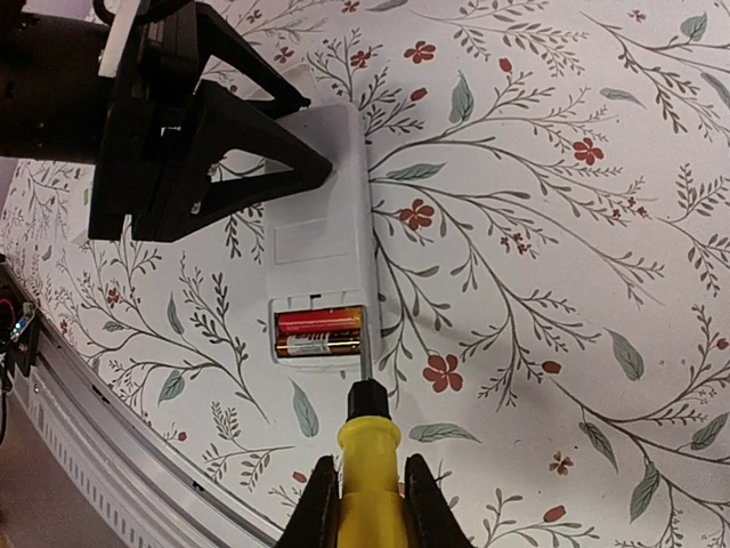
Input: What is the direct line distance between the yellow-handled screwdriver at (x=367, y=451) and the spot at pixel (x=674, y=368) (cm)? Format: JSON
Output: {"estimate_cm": 14.0}
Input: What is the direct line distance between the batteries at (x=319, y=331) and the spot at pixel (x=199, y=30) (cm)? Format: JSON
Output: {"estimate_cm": 14.9}
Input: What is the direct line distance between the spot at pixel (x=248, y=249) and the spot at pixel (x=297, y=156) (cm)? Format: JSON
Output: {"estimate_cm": 7.9}
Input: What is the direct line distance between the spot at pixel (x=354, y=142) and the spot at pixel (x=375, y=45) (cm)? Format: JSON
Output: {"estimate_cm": 7.5}
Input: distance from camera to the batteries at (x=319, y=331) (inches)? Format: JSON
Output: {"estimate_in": 6.9}
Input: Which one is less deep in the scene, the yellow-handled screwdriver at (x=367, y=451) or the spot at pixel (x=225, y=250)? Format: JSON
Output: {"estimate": "yellow-handled screwdriver at (x=367, y=451)"}
